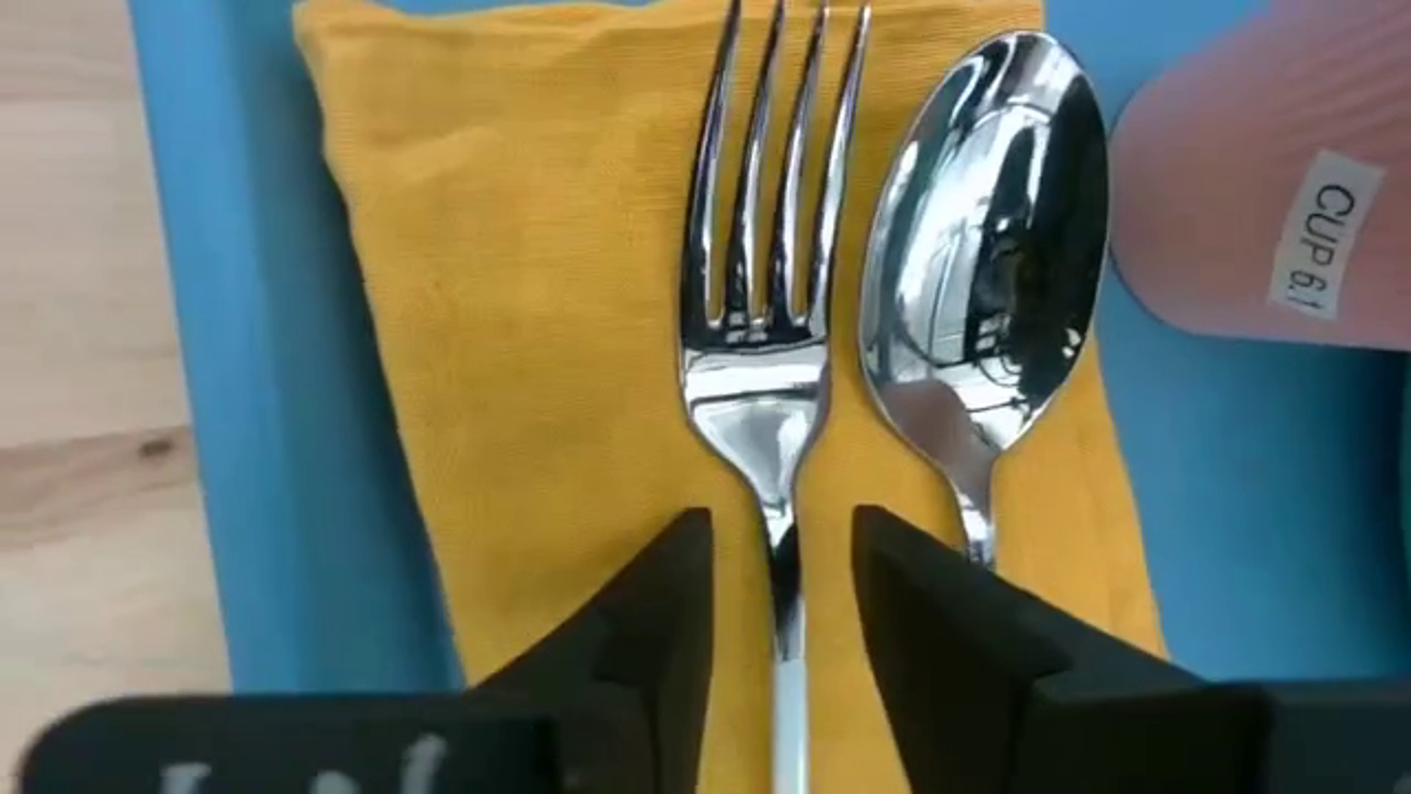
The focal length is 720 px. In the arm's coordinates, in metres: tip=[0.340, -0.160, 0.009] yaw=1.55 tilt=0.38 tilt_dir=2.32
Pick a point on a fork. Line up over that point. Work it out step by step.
Fork: at (757, 376)
Going straight down, the gripper lands at: (776, 528)
Offset right in the image ≈ -0.001 m
Offset up in the image ≈ 0.023 m
Image right, in the arm's axes = (cos(yaw), sin(yaw)) = (cos(1.55), sin(1.55)) = (0.021, 1.000)
Image up, in the arm's axes = (-sin(yaw), cos(yaw)) = (-1.000, 0.021)
Move = offset right × image right + offset up × image up = -0.001 × (0.021, 1.000) + 0.023 × (-1.000, 0.021) = (-0.023, -0.001) m
New position = tip + move = (0.340, -0.160) + (-0.023, -0.001) = (0.317, -0.161) m
Length of the move = √((-0.023)² + (-0.001)²) = 0.023 m
Lined up before moving (within 0.02 m)? 0.023 ≥ 0.02, so no
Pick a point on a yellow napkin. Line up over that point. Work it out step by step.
Yellow napkin: at (510, 331)
Going straight down, the gripper lands at: (776, 528)
Offset right in the image ≈ -0.039 m
Offset up in the image ≈ 0.030 m
Image right, in the arm's axes = (cos(yaw), sin(yaw)) = (cos(1.55), sin(1.55)) = (0.021, 1.000)
Image up, in the arm's axes = (-sin(yaw), cos(yaw)) = (-1.000, 0.021)
Move = offset right × image right + offset up × image up = -0.039 × (0.021, 1.000) + 0.030 × (-1.000, 0.021) = (-0.031, -0.038) m
New position = tip + move = (0.340, -0.160) + (-0.031, -0.038) = (0.309, -0.198) m
Length of the move = √((-0.031)² + (-0.038)²) = 0.049 m
Lined up before moving (within 0.02 m)? 0.049 ≥ 0.02, so no
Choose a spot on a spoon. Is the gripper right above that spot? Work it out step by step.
Spoon: at (982, 290)
Going straight down, the gripper lands at: (776, 528)
Offset right in the image ≈ 0.036 m
Offset up in the image ≈ 0.037 m
Image right, in the arm's axes = (cos(yaw), sin(yaw)) = (cos(1.55), sin(1.55)) = (0.021, 1.000)
Image up, in the arm's axes = (-sin(yaw), cos(yaw)) = (-1.000, 0.021)
Move = offset right × image right + offset up × image up = 0.036 × (0.021, 1.000) + 0.037 × (-1.000, 0.021) = (-0.036, 0.037) m
New position = tip + move = (0.340, -0.160) + (-0.036, 0.037) = (0.304, -0.123) m
Length of the move = √((-0.036)² + 0.037²) = 0.052 m
Lined up (within 0.02 m)? 0.052 ≥ 0.02, so no
